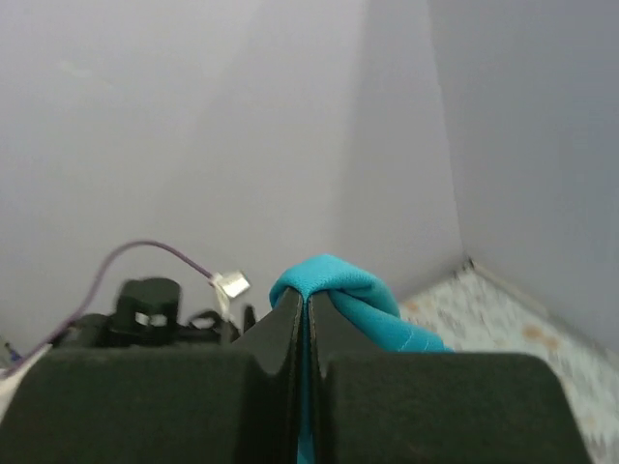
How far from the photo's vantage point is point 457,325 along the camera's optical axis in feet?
2.81

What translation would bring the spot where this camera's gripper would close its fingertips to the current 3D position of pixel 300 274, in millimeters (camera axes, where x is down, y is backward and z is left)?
(-6, 14, 2)

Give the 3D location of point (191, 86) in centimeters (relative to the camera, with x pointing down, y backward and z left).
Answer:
(-26.0, -65.4, 20.6)

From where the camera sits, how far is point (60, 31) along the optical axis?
1.855ft

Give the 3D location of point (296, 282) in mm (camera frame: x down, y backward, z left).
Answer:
(16, -132, 5)

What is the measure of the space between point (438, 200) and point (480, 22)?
398 millimetres

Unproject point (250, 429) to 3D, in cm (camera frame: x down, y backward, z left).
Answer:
(2.2, -4.2, 0.7)

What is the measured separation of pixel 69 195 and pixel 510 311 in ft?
3.03

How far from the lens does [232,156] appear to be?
72.6 centimetres

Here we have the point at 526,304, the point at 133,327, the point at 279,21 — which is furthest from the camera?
the point at 526,304

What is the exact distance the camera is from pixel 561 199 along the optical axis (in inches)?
25.54

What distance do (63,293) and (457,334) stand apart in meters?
0.81

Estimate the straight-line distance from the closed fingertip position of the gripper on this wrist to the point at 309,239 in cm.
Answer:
70.5

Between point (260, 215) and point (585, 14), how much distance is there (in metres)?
0.61

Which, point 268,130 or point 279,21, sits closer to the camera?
point 279,21

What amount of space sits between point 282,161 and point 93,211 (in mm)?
363

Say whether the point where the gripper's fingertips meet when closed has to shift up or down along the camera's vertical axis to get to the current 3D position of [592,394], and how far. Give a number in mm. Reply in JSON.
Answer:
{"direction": "down", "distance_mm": 251}

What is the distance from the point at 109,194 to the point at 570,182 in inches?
31.19

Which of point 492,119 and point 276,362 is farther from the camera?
point 492,119

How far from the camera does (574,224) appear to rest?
2.121 ft

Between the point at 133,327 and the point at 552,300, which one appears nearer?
the point at 133,327

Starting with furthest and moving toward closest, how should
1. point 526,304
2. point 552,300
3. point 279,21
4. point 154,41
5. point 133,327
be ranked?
point 526,304 → point 552,300 → point 279,21 → point 154,41 → point 133,327

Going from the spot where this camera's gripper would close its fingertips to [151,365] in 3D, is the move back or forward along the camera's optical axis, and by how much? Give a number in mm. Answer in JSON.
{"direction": "back", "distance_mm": 116}

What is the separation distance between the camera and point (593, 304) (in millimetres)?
676

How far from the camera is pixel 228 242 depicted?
0.79 meters

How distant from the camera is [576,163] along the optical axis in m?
0.59

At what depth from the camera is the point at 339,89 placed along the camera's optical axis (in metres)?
0.74
